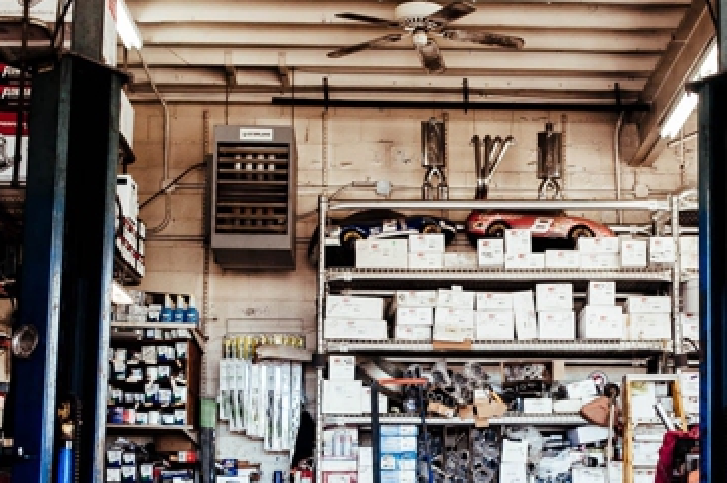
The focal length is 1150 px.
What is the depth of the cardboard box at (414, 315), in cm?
917.2
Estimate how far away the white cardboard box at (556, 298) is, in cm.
922.7
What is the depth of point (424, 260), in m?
9.242
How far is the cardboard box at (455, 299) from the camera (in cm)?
919.5
